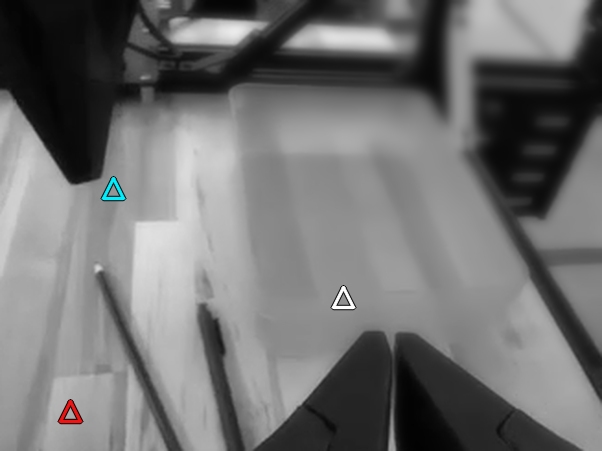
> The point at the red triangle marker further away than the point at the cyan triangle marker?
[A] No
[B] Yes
[A]
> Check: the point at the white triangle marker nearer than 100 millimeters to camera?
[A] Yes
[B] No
[B]
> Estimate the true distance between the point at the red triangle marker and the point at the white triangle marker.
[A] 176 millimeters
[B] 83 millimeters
[A]
